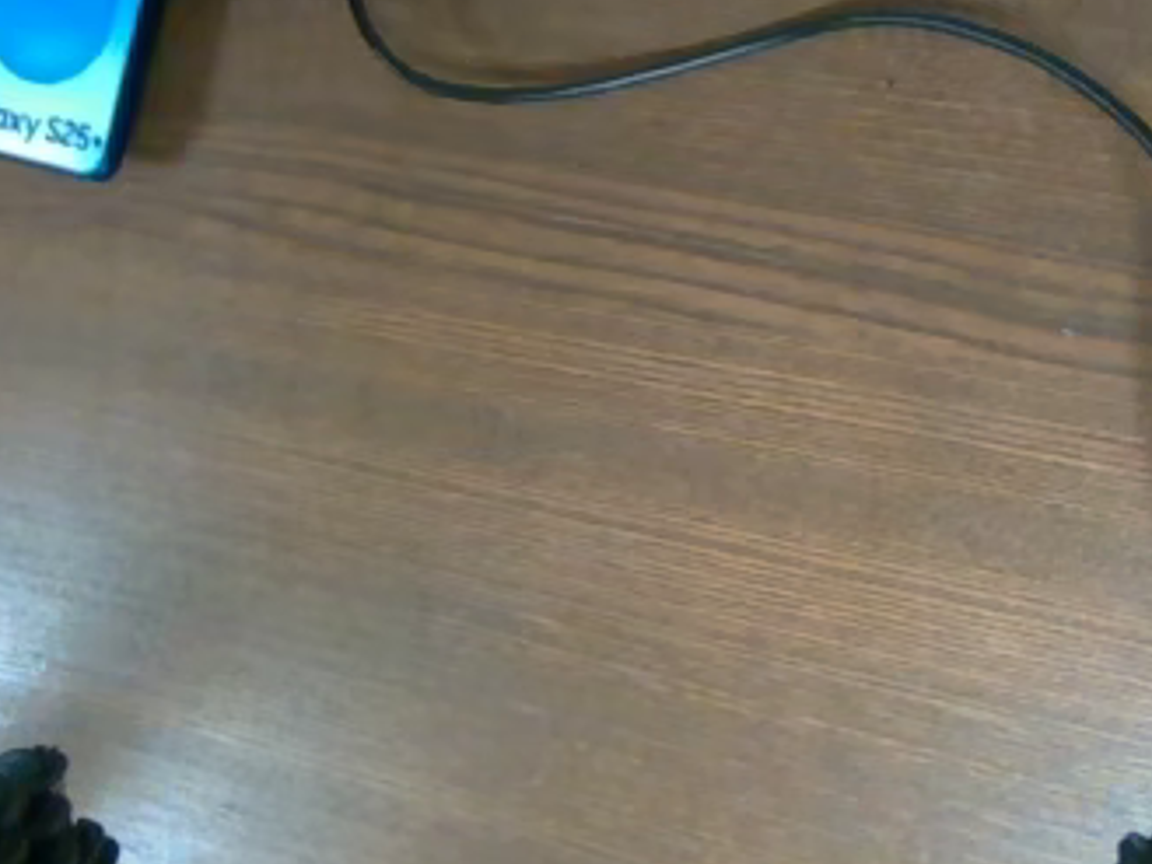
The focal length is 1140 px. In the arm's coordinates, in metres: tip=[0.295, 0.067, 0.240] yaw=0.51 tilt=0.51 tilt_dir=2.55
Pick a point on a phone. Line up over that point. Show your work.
Phone: at (54, 22)
Spot straight below the gripper: (834, 539)
Error right in the picture ≈ -0.257 m
Error up in the picture ≈ 0.168 m
Picture right, in the arm's axes = (cos(yaw), sin(yaw)) = (cos(0.51), sin(0.51)) = (0.873, 0.488)
Picture up, in the arm's axes = (-sin(yaw), cos(yaw)) = (-0.488, 0.873)
Move = error right · picture right + error up · picture up = -0.257 · (0.873, 0.488) + 0.168 · (-0.488, 0.873) = (-0.306, 0.021) m
New position = tip + move = (0.295, 0.067) + (-0.306, 0.021) = (-0.011, 0.088) m
Distance to move = √((-0.306)² + 0.021²) = 0.307 m
Lined up to begin with (within 0.02 m)? 0.307 ≥ 0.02, so no
